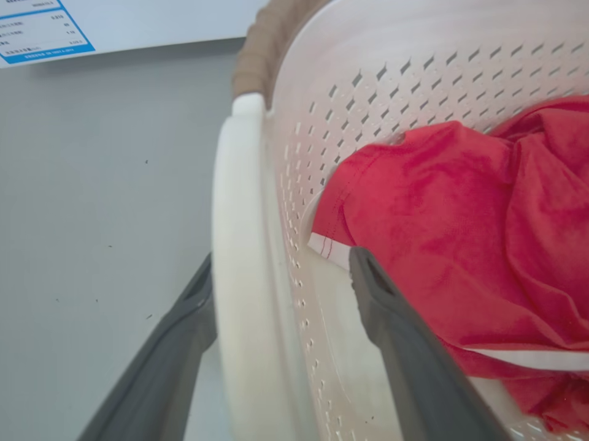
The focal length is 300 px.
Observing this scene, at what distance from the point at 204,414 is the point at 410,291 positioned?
0.518ft

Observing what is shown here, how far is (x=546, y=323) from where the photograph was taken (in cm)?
15.8

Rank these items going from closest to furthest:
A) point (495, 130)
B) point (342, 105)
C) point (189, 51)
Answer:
point (342, 105) → point (495, 130) → point (189, 51)

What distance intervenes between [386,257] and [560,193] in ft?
0.34

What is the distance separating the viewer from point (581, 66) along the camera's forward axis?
16.1cm

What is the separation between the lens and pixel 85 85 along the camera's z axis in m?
0.25

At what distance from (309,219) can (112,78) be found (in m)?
0.21

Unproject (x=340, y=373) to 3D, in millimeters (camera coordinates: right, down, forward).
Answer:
(29, 99, 189)

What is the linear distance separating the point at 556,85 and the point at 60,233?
1.130 feet

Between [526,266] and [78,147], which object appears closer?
[526,266]

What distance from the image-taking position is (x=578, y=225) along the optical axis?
0.16 metres

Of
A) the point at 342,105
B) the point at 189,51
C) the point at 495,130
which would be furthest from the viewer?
the point at 189,51

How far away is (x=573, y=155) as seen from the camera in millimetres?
167

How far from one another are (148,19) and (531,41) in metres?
0.24

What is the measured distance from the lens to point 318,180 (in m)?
0.19

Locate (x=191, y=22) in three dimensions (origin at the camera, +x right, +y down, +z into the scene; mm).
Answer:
(-76, -146, 226)

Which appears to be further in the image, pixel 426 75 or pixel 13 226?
pixel 13 226

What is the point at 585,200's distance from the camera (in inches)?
6.22

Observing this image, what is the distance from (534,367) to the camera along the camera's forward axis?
15.6 cm

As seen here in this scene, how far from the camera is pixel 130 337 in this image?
20.5cm

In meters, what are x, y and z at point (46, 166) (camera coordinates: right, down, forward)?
(-0.196, -0.043, 0.236)

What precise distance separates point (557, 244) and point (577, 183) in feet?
0.12

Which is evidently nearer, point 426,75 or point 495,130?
point 426,75
